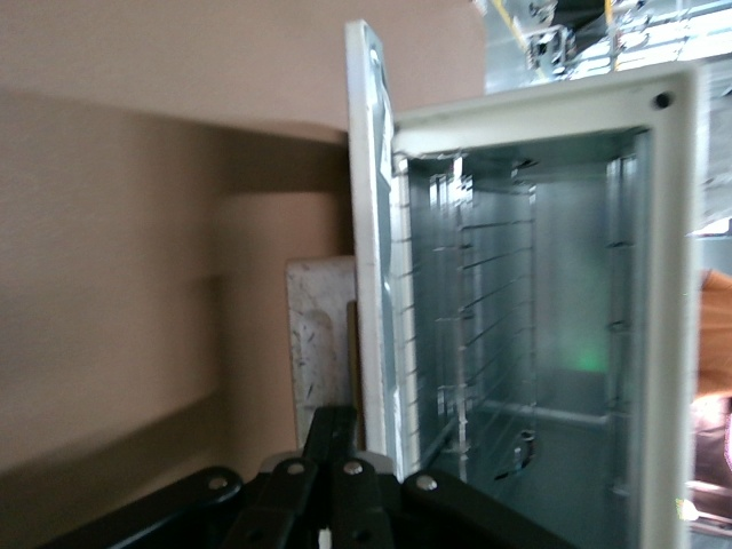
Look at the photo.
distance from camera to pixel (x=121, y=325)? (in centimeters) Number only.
17.7

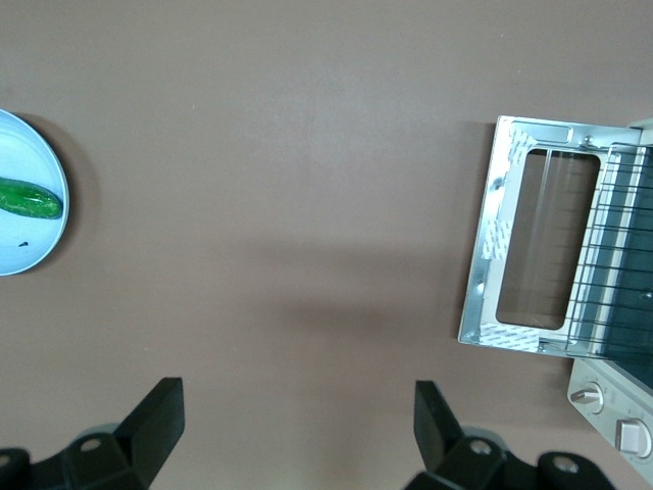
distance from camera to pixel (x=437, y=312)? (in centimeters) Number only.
54.7

